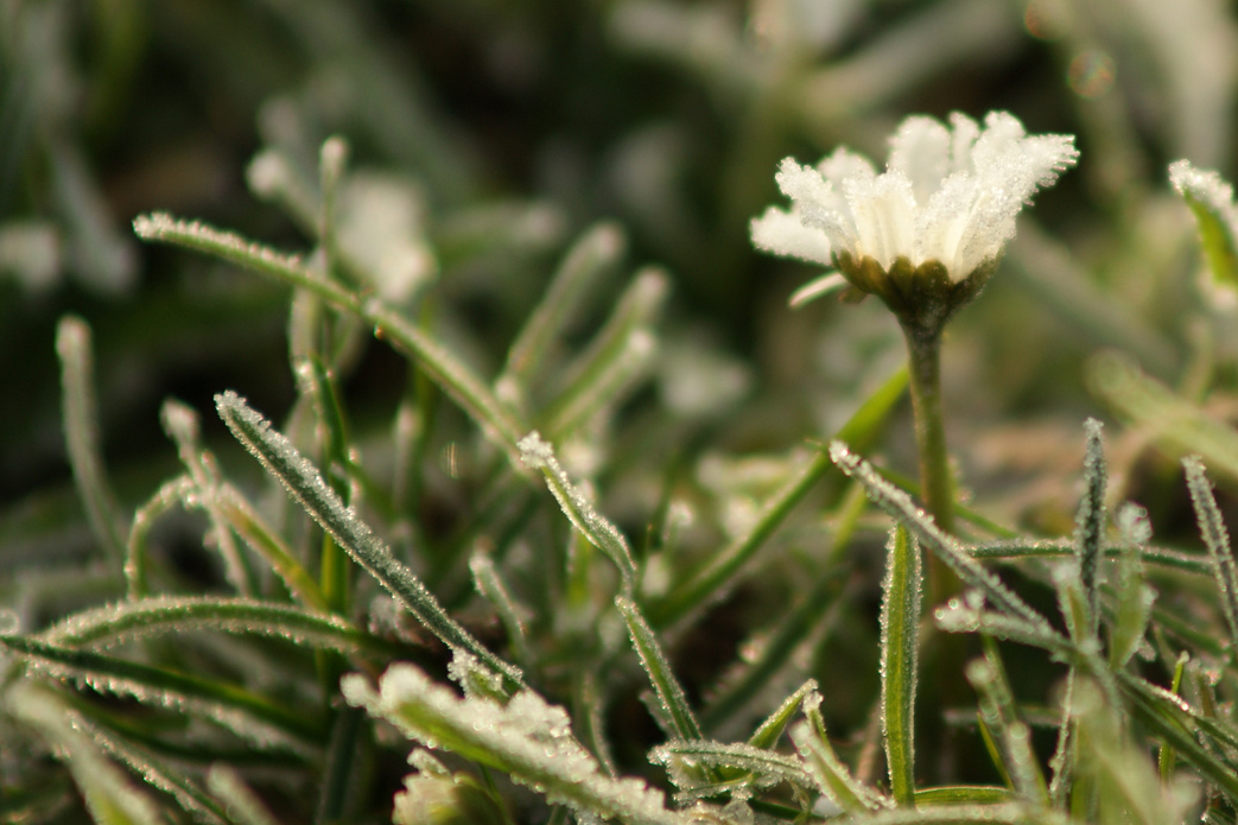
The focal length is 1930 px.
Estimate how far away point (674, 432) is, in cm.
16.1
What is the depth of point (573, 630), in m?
0.125
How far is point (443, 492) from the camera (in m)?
0.141
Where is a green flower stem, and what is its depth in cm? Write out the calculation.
Pixel: (931, 421)
Opposite edges: (919, 328), (943, 528)
Apparent span = √((943 − 919)² + (528 − 328)²) = 201 px
Physical span ≈ 1.2 cm
Depth = focal length × physical span ÷ apparent span = 1930 × 1.2 ÷ 201 = 11.5 cm
